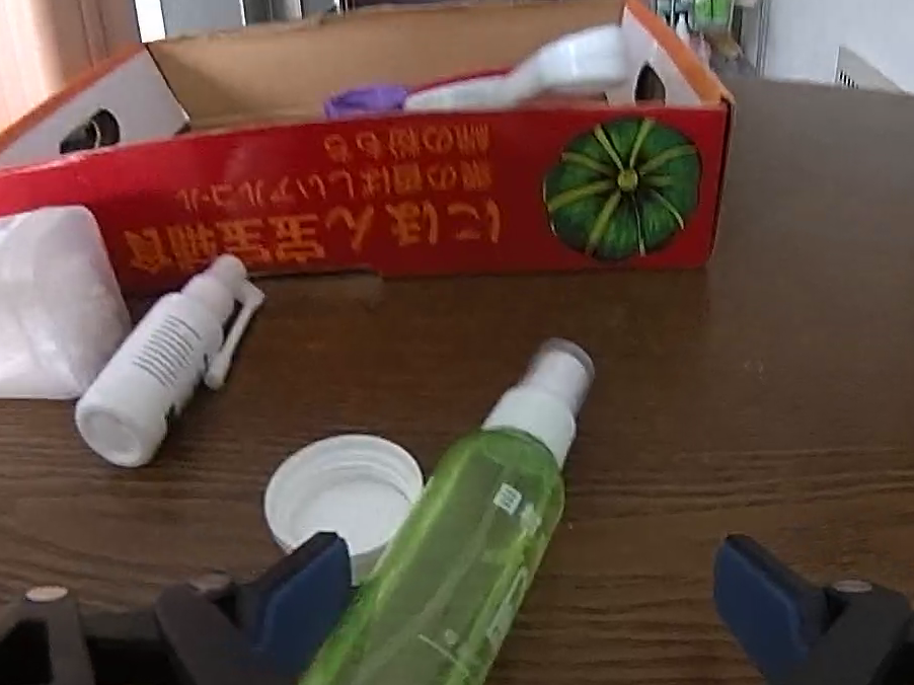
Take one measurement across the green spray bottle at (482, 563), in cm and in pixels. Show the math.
Real size ~ 2.9 cm
Edge pixels: (406, 517), (527, 591)
Size in the image = sqrt((527 - 406)**2 + (591 - 517)**2) = 142 px
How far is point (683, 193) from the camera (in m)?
0.271
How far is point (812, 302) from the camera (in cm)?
27.6
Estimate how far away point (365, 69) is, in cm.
44.4
